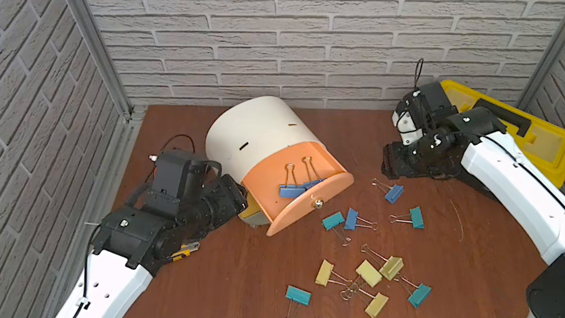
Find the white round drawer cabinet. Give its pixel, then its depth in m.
(252, 129), 0.903 m
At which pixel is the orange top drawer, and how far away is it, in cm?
(264, 184), 84.3 cm
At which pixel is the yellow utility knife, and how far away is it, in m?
(186, 249), 0.935 m
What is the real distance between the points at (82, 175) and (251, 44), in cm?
54.9
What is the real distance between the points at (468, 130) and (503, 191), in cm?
9.6
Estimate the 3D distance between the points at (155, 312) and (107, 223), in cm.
45.7
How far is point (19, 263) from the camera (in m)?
0.808
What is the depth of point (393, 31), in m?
1.068
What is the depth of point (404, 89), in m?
1.226
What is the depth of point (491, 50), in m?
1.112
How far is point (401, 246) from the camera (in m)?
0.964
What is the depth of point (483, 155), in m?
0.556
